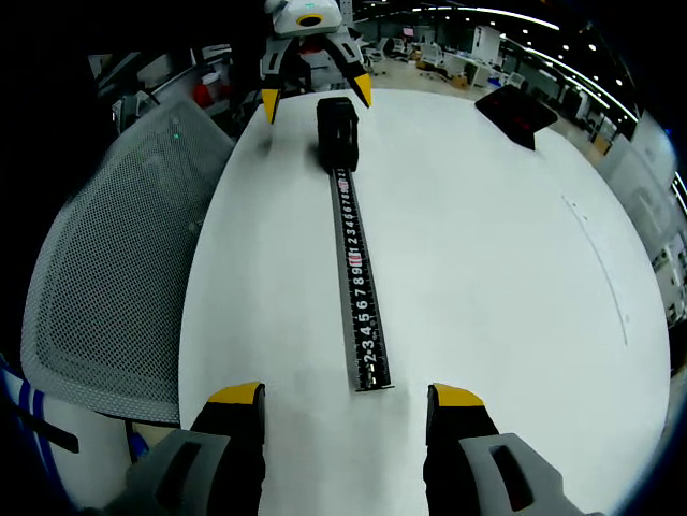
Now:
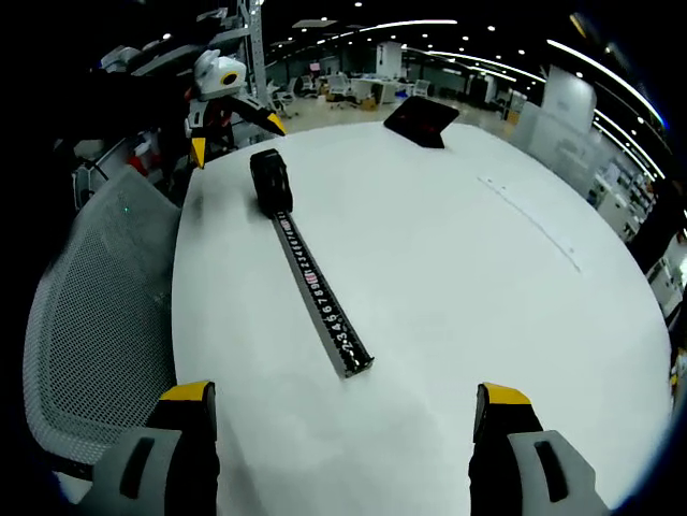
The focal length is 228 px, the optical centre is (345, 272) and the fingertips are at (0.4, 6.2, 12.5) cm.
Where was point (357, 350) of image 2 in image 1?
[378, 367]
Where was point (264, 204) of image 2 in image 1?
[324, 156]
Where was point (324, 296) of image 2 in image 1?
[364, 287]
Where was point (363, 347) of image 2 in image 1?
[386, 364]
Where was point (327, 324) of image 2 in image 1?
[357, 324]
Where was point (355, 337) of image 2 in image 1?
[383, 349]
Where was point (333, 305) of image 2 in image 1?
[370, 302]
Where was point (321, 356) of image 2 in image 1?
[337, 359]
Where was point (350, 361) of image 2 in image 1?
[366, 377]
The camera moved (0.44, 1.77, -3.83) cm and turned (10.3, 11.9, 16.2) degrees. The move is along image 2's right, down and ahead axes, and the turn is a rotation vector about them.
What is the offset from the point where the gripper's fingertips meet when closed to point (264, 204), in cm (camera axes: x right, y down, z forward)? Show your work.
Same point in image 1: (324, 156)
Lens distortion: too large to triangulate
Estimated depth: about 29.8 cm
Right of the camera: about -11.4 cm
Down from the camera: about -9.6 cm
Offset = (right, down, depth) - fingertips = (-11.4, -9.6, 29.8) - (0.4, 6.2, 12.5) = (-11.8, -15.8, 17.3) cm
Would the fingertips close on that exact spot? no
